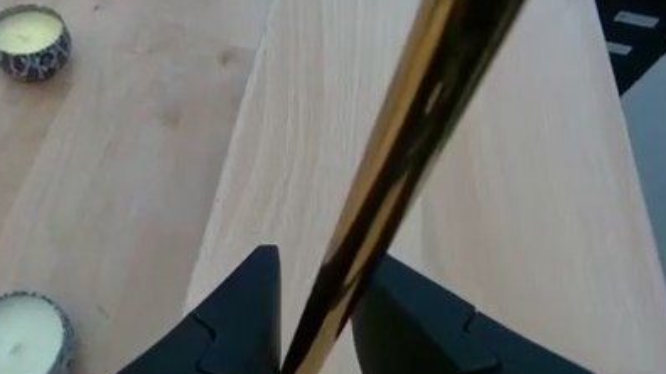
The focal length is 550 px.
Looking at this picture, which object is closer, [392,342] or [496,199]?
[392,342]

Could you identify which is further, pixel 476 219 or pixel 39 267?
pixel 39 267

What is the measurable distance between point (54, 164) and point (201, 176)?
0.356ft

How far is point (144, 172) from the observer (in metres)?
0.392

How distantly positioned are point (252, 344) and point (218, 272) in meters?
0.148

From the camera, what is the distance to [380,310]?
87mm

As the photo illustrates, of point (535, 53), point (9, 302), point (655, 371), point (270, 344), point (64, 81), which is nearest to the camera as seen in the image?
point (270, 344)

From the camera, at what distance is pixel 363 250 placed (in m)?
0.073

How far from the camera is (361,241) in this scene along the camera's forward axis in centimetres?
7.2

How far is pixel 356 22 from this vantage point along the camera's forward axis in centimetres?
30.7

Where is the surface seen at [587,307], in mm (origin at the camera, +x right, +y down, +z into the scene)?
(102, 49, 239)

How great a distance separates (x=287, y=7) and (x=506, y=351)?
0.269 metres

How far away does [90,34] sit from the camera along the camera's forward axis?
17.79 inches

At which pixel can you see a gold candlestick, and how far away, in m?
[424, 112], 0.056 m

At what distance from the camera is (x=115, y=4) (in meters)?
0.479

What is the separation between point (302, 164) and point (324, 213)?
2.6cm

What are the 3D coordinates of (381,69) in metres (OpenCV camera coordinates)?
(0.025, -0.062, 0.291)

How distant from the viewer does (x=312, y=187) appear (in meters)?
0.241
